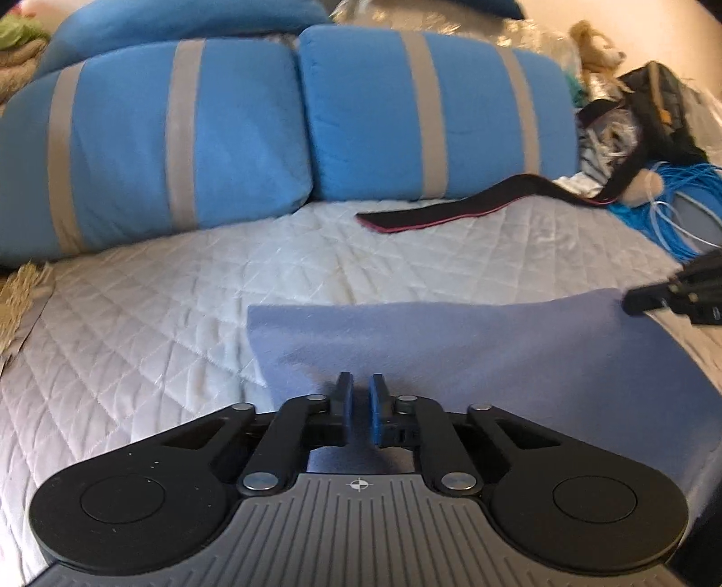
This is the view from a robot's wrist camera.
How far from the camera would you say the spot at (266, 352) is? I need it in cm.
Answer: 18.0 centimeters.
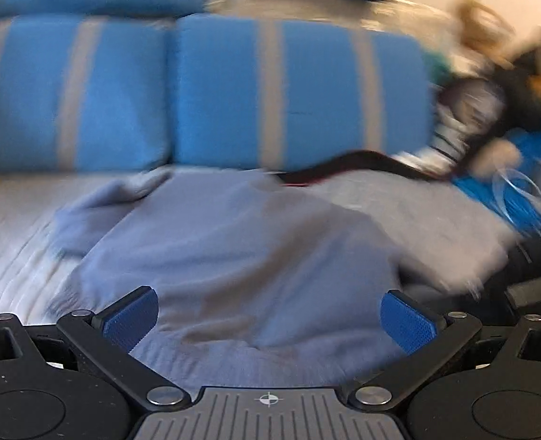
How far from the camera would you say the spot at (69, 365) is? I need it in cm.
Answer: 8.1 centimeters.
